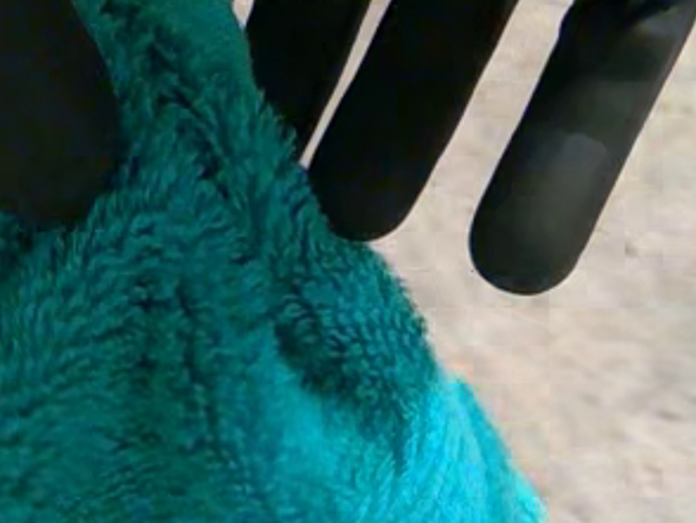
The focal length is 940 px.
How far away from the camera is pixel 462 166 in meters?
0.588

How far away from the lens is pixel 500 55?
0.587m

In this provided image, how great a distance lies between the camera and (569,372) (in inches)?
22.19

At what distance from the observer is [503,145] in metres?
0.583

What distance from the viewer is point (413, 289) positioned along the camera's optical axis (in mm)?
589

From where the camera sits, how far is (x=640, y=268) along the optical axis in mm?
558

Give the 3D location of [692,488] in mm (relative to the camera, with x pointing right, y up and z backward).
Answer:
(190, -127, -543)

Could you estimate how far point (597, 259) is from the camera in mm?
565

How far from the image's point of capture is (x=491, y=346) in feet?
1.889

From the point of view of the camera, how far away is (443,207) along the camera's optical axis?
23.18 inches
